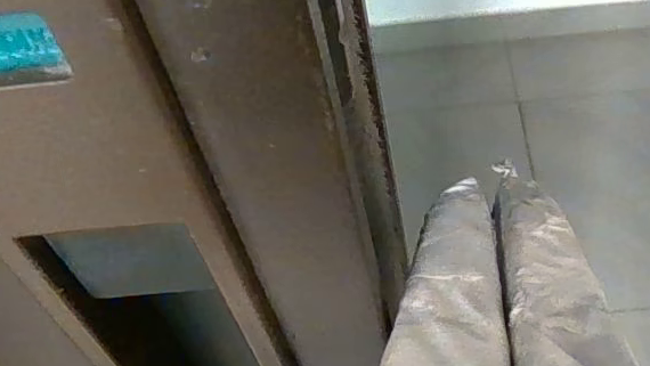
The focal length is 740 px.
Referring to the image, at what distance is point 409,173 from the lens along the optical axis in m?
1.561

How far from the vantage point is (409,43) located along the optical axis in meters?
1.876

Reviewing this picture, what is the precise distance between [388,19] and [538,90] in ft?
1.341

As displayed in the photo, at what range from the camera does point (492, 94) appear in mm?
1714

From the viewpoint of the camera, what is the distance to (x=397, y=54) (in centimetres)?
186.3

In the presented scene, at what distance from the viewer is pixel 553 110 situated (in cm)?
165.3

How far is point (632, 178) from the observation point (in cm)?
149.0

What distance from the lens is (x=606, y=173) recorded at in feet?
4.952

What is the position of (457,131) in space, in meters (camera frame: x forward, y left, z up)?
(1.652, -0.297, 0.114)

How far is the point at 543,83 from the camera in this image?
5.625ft

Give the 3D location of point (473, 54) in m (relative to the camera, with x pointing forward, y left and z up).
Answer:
(1.821, -0.365, 0.314)
